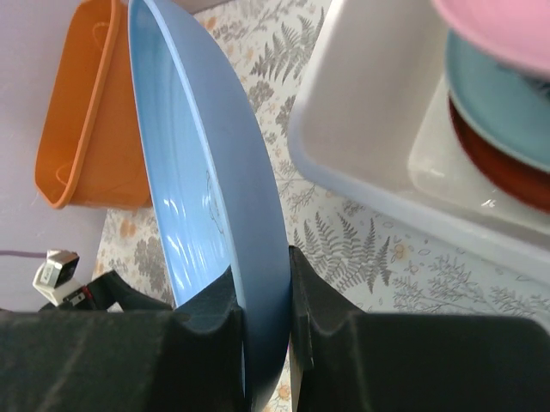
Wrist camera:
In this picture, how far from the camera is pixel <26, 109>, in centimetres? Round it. Its depth is about 71 centimetres.
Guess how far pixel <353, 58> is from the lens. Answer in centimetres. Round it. 23 centimetres or so.
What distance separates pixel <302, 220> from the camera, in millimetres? Approximately 423 millimetres.
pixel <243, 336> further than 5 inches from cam no
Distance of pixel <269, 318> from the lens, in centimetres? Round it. It's about 9 centimetres away.
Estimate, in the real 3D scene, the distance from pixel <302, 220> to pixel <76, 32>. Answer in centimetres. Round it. Close to 64 centimetres.
